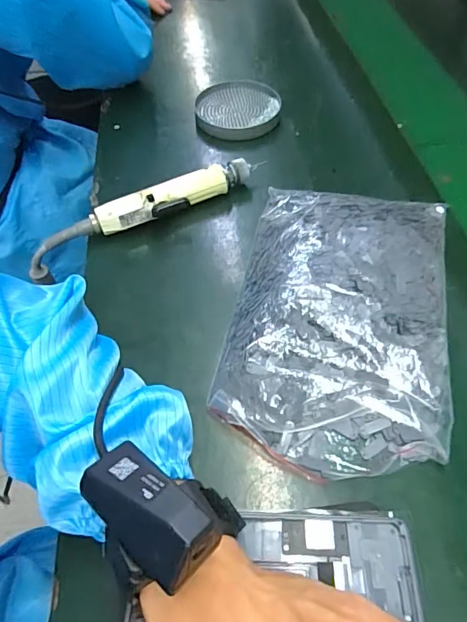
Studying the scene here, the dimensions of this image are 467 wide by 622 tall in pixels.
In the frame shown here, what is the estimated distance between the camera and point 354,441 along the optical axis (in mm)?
343

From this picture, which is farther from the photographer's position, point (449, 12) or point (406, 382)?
point (449, 12)

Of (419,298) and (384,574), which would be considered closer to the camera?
(384,574)

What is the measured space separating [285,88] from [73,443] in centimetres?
56.5

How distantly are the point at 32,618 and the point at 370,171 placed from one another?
57.7 cm

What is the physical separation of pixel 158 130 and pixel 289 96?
198 millimetres

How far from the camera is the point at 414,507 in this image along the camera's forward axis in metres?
0.319

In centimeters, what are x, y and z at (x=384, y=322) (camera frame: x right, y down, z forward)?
(12.7, 0.7, 36.7)

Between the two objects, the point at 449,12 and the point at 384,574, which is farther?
the point at 449,12

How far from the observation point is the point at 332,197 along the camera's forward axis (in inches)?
18.11

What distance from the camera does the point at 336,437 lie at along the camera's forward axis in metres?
0.345

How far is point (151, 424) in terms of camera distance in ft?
0.917

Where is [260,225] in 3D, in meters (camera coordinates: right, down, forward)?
(0.029, -0.092, 0.455)

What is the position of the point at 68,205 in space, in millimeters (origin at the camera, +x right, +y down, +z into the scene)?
(-275, -181, 726)

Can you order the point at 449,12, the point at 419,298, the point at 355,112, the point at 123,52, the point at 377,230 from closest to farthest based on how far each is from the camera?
the point at 419,298 < the point at 377,230 < the point at 123,52 < the point at 355,112 < the point at 449,12

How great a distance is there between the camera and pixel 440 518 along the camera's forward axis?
1.028ft

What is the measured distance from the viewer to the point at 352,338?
1.184 ft

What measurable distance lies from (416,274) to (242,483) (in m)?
0.230

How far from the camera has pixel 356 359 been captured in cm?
35.6

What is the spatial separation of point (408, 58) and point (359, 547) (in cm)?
76.0

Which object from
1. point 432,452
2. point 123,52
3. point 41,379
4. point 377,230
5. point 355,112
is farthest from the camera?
point 355,112

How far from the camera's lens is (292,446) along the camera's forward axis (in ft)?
1.129

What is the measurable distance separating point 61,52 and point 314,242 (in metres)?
0.367
